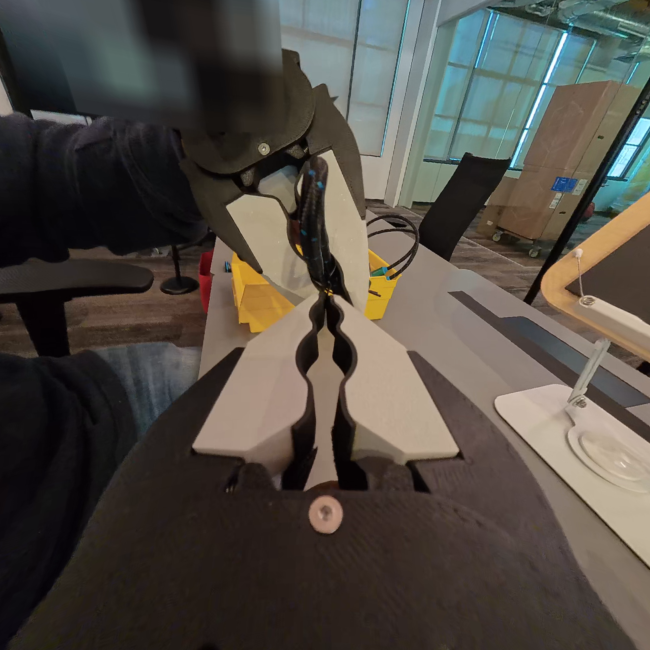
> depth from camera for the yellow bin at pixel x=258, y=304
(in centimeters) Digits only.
45.6
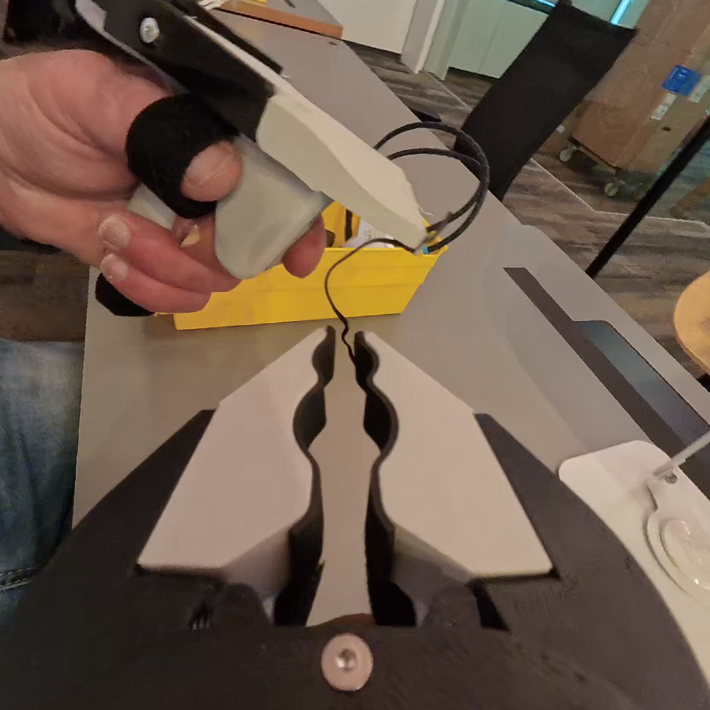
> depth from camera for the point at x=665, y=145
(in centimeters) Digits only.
331.3
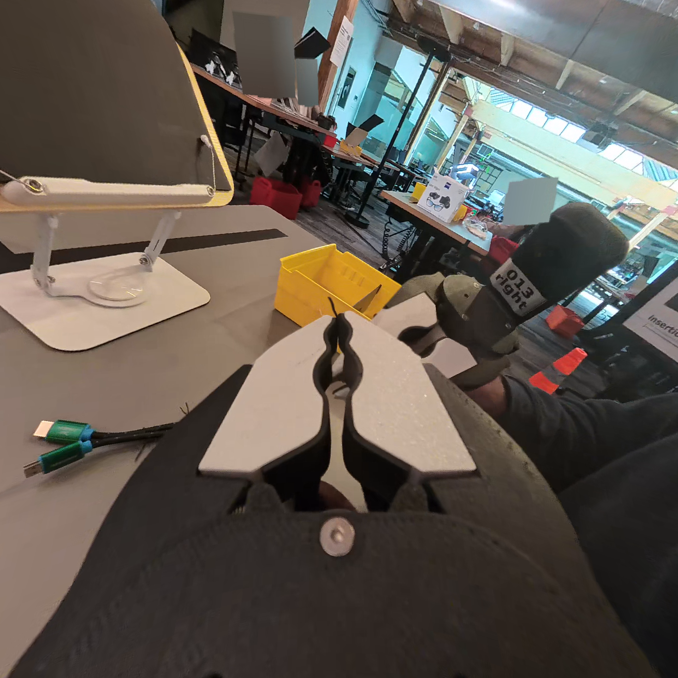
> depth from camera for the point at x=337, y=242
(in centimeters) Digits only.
309.6
